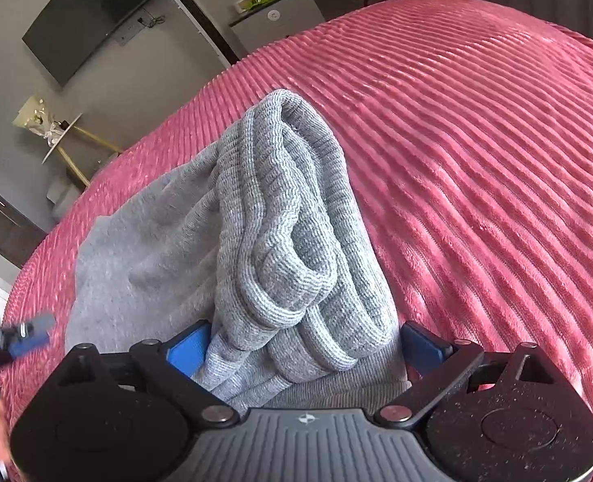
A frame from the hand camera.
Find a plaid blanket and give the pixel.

plaid blanket not visible

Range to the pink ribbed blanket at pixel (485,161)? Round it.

roughly 0.18 meters

